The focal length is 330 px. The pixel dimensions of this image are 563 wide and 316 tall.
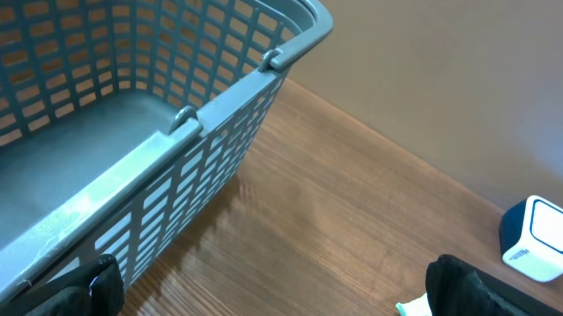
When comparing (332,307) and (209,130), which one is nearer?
(209,130)

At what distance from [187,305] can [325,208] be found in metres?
0.259

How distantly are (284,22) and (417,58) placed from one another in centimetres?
35.2

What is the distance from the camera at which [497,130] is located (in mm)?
615

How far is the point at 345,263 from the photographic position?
478 mm

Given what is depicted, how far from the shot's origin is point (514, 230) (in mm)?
581

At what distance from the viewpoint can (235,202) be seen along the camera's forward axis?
489mm

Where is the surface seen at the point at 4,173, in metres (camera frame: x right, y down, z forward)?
(-0.327, 0.019, 0.375)

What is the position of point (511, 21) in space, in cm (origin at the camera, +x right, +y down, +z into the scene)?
(37.0, -22.0, 51.7)

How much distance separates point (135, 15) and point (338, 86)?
0.435 m

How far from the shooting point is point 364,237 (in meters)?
0.520

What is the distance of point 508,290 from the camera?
7.0 cm

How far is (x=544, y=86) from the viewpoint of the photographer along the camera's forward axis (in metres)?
0.544

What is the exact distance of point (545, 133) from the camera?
58.0 cm

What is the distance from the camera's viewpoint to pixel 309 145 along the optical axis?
2.072 feet

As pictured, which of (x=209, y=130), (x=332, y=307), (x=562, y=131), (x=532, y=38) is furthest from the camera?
(x=562, y=131)

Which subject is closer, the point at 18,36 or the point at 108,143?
the point at 18,36

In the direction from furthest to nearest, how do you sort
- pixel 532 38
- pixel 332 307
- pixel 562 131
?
pixel 562 131, pixel 532 38, pixel 332 307

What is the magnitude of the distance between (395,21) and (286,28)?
0.319 meters

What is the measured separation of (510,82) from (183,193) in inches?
23.06

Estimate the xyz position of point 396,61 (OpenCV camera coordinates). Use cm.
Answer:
(22.7, -19.1, 63.6)

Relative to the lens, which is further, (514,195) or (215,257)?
(514,195)

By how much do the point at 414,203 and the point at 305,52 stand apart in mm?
441
